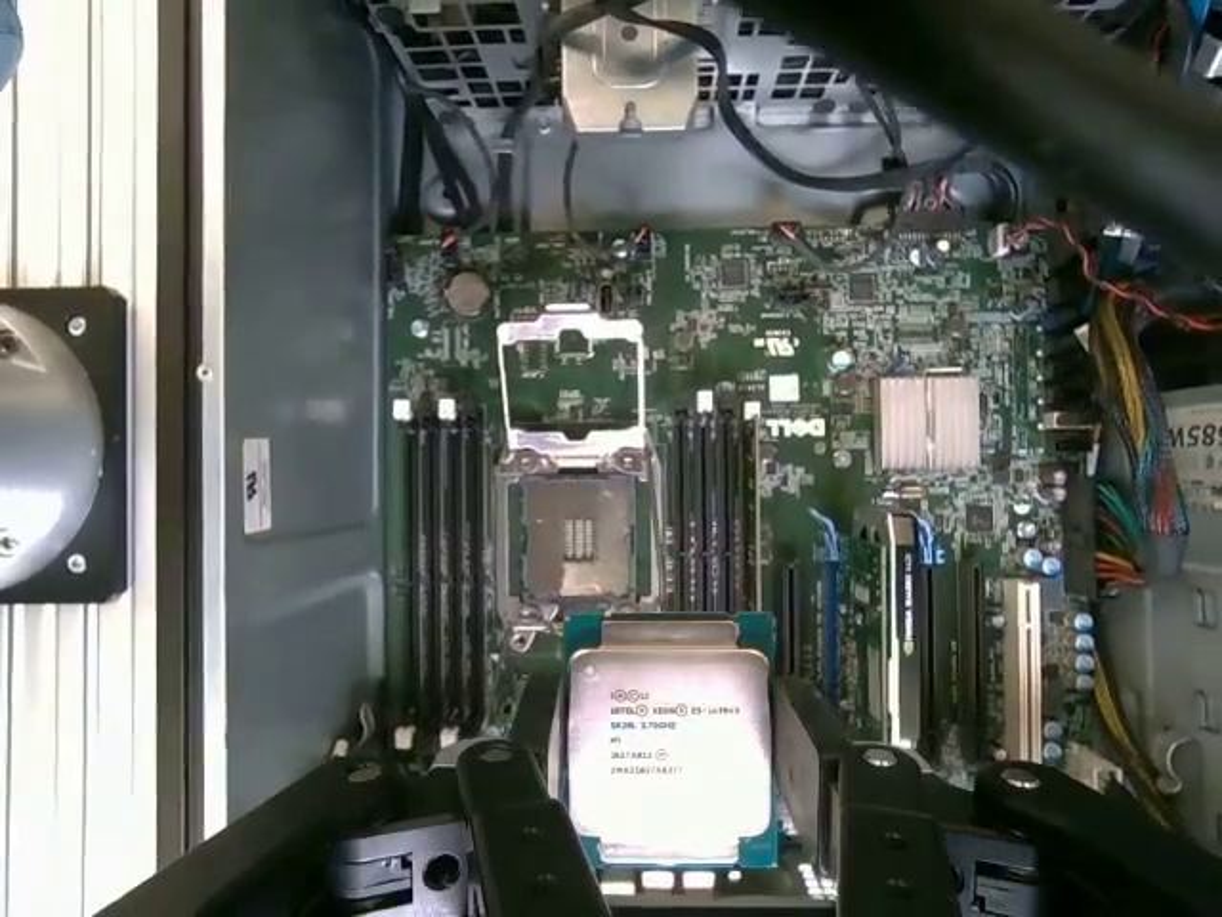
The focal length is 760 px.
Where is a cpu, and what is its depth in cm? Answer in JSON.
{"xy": [671, 755], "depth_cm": 15.2}
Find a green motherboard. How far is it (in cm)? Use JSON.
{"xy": [860, 342], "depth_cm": 34.4}
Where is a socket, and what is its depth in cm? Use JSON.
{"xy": [569, 543], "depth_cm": 34.5}
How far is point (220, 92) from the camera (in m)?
0.205
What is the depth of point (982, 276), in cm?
34.2
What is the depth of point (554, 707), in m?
0.133
